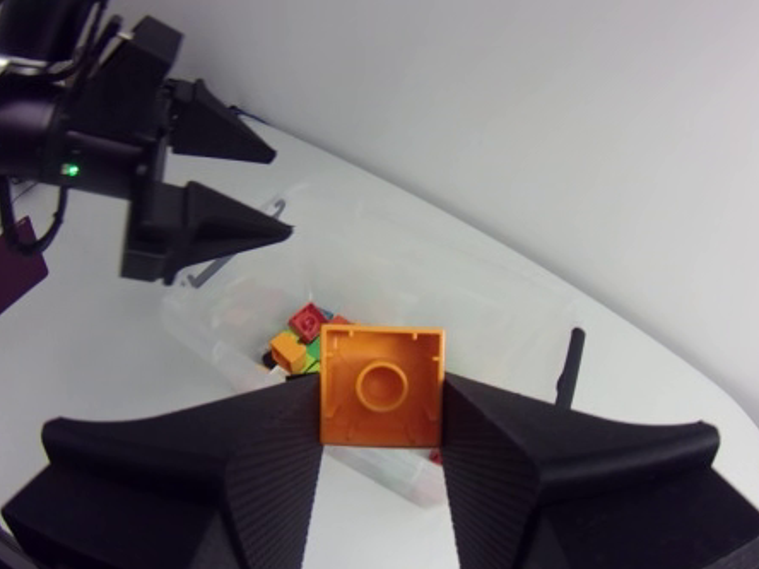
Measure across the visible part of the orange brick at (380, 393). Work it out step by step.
True span ≈ 3.4 cm
Endpoints: (379, 446), (383, 326)
Apparent span = √((383 − 379)² + (446 − 326)²) = 120 px
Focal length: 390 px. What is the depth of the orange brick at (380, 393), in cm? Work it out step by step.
Depth = focal length × true span / apparent span = 390 × 3.4 / 120 = 11.1 cm
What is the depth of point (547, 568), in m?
0.036
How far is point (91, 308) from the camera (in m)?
0.427
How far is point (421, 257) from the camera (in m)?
0.336
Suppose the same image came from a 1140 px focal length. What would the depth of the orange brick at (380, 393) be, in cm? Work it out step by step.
Depth = focal length × true span / apparent span = 1140 × 3.4 / 120 = 32.3 cm
